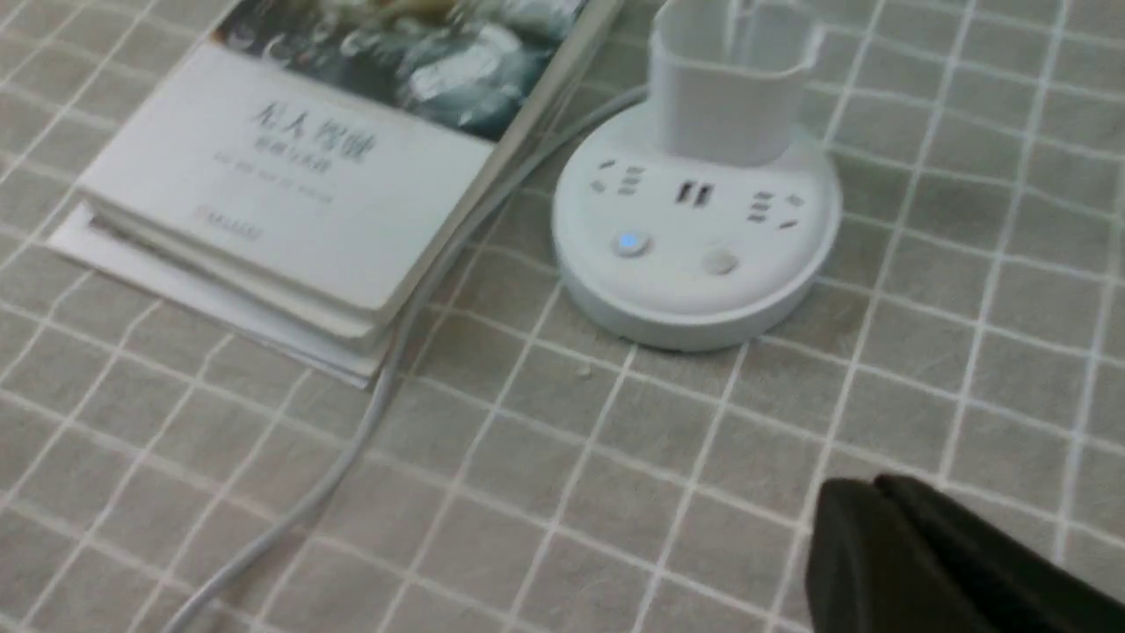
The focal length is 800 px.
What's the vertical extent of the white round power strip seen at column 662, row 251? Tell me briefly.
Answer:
I'd say 3.5 cm.
